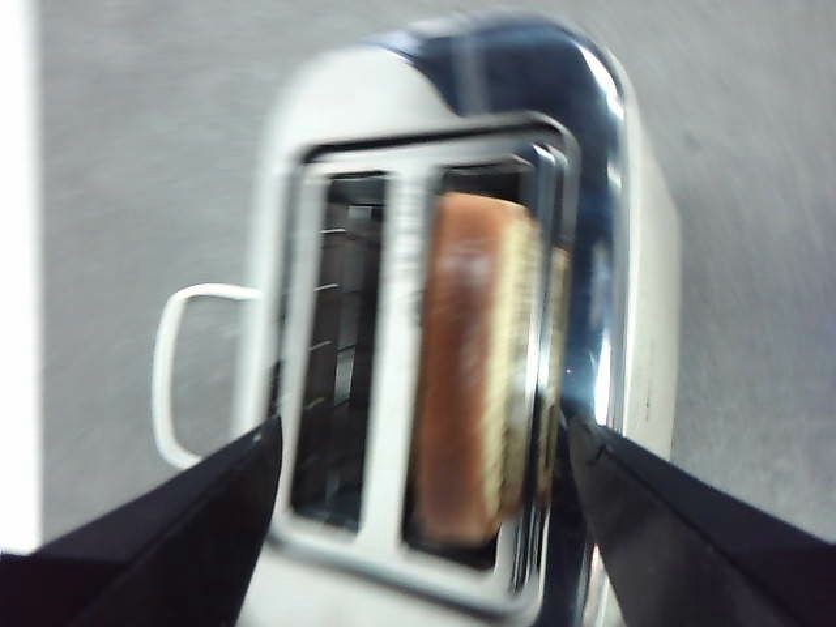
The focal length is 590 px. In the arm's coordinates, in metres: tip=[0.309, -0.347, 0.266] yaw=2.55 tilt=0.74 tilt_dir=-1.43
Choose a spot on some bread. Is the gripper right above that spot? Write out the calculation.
Bread: at (470, 379)
Where the gripper would land: (427, 434)
Error right in the image ~ -0.011 m (as if seen from straight overhead; perspective puts the point's pixel right of the landing spot)
Error up in the image ~ 0.014 m
Image right, in the arm's axes = (cos(yaw), sin(yaw)) = (cos(2.55), sin(2.55)) = (-0.830, 0.558)
Image up, in the arm's axes = (-sin(yaw), cos(yaw)) = (-0.558, -0.830)
Move = error right * image right + error up * image up = -0.011 * (-0.830, 0.558) + 0.014 * (-0.558, -0.830) = (0.001, -0.018) m
Target = tip + move = (0.309, -0.347) + (0.001, -0.018) = (0.310, -0.365) m
Distance to move = sqrt(0.001**2 + (-0.018)**2) = 0.018 m
Lined up (within 0.02 m)? 0.018 < 0.02, so yes
